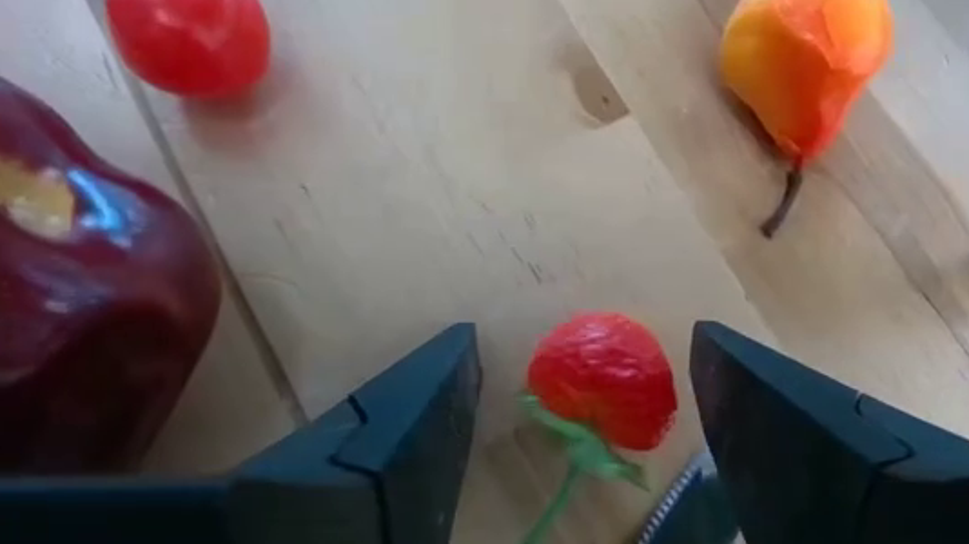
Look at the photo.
the small red strawberry @ 601,378 distance (gripper tips): 0.015 metres
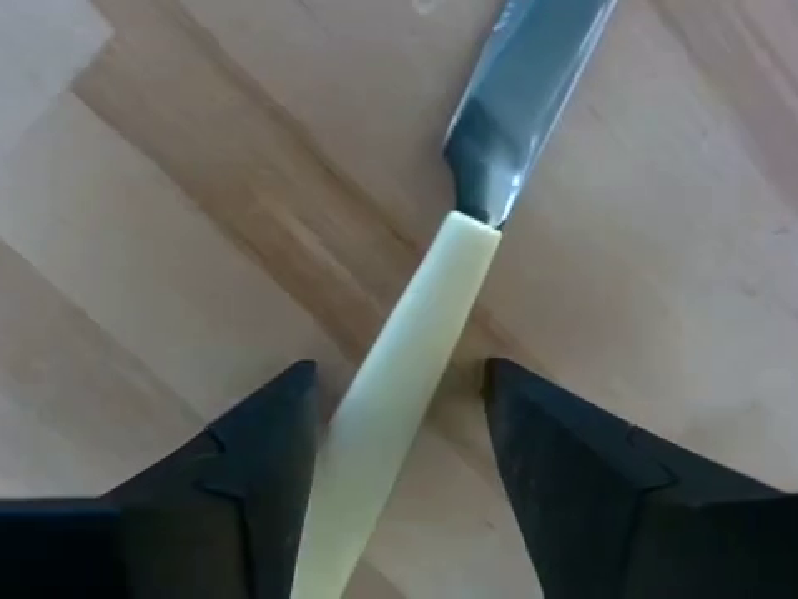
the knife @ 419,338 distance (gripper tips): 0.015 metres
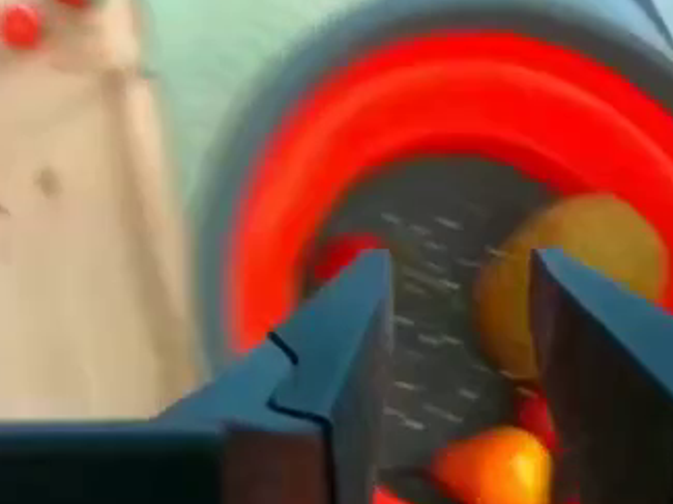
the brown kiwi @ 611,239 distance (gripper tips): 0.140 metres
